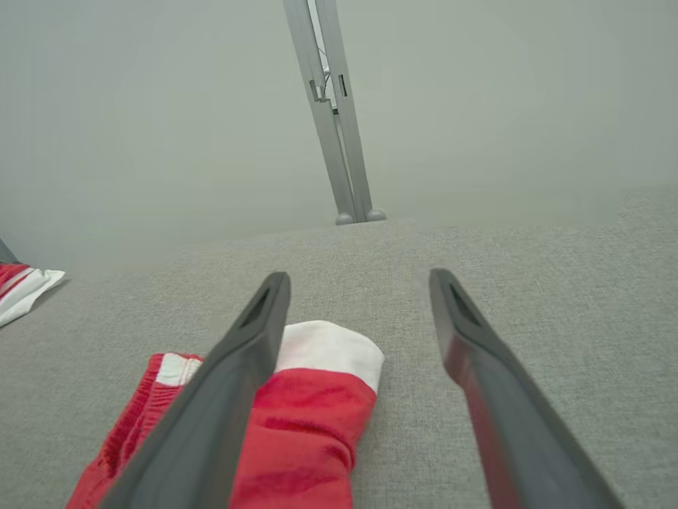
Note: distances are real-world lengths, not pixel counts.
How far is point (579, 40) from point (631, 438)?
0.575 metres

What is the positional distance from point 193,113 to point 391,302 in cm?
58.5

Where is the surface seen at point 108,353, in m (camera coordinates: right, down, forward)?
(-0.203, 0.087, 0.306)

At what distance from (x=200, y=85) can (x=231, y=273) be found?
43.7 centimetres

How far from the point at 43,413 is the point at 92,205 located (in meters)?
0.708

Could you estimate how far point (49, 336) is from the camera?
13.86 inches

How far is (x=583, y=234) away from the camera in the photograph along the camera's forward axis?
0.308 metres

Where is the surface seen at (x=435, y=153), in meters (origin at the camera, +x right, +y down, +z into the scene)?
(0.177, -0.185, 0.635)

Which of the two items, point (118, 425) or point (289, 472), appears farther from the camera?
point (118, 425)

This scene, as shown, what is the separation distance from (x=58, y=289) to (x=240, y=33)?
18.67 inches

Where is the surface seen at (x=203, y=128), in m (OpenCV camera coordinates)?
(-0.262, -0.244, 0.676)

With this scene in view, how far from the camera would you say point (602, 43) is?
1.638 feet

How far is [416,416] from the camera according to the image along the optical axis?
0.201m

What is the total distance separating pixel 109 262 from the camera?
491 millimetres

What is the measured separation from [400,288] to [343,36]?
1.514 feet

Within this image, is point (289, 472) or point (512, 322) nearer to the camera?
point (289, 472)

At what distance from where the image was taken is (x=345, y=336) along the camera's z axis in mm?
211

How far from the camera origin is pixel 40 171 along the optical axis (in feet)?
2.613

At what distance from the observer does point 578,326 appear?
0.226 metres

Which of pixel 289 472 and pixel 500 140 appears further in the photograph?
pixel 500 140

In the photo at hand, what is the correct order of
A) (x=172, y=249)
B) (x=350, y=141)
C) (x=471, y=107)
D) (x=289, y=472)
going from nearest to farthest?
(x=289, y=472) < (x=172, y=249) < (x=471, y=107) < (x=350, y=141)

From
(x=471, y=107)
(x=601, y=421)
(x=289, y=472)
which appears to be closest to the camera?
(x=289, y=472)

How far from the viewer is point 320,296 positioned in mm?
307
